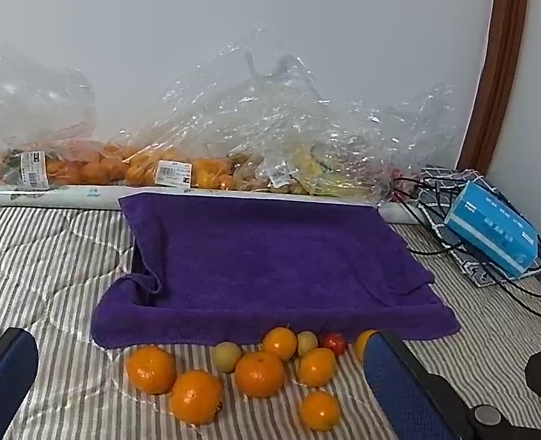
depth at the purple terry towel at pixel <273, 266>: 465 mm
the point at <329, 67> distance from lens: 642 mm
distance the purple terry towel at pixel <273, 266> to the point at <430, 393>: 387 mm
